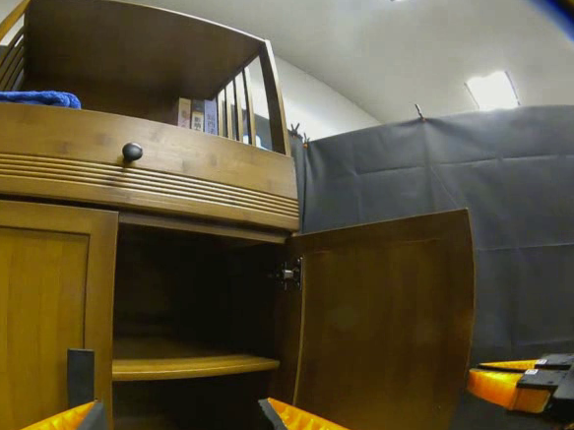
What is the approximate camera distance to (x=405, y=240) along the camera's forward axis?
13.95 inches

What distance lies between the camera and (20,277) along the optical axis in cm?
23.8

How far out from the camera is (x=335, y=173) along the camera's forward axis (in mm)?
1445

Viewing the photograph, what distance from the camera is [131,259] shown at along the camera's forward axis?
634 millimetres

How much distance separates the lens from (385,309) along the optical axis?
0.347 metres

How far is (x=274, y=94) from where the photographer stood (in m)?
0.650

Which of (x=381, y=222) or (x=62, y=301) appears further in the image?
(x=381, y=222)

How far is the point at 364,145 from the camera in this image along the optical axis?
1420 mm

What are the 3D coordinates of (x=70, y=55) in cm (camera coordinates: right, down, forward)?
(-50.8, -52.3, 60.0)

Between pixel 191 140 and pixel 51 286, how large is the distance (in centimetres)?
29.5

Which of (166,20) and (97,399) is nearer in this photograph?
(97,399)

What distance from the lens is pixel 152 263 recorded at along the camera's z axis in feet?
2.161

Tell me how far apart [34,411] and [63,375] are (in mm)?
69

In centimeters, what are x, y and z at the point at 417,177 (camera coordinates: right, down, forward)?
(55.6, -18.6, 123.3)

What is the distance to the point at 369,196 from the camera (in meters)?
1.317

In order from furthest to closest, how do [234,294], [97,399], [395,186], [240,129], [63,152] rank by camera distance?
[395,186] → [240,129] → [234,294] → [63,152] → [97,399]

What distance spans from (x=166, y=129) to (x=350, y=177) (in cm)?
108.5

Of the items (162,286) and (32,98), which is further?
(162,286)

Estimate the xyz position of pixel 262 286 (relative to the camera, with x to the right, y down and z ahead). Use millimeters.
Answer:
(-39, 137, 519)

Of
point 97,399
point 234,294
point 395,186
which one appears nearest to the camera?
point 97,399

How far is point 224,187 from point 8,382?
405 mm

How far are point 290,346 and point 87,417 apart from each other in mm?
373

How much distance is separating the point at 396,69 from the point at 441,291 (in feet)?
9.002
